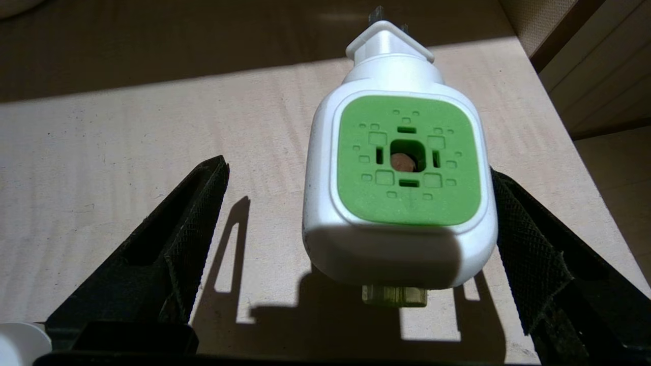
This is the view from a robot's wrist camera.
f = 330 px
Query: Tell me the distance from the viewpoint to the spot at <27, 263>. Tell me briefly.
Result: The spot at <27, 263> sits about 6.3 inches away.
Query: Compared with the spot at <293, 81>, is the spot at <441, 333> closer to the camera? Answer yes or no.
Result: Yes
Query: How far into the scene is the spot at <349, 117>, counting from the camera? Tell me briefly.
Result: 3.6 inches.
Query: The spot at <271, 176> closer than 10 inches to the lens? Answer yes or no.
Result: Yes
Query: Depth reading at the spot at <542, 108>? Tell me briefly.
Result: The depth is 7.5 inches.
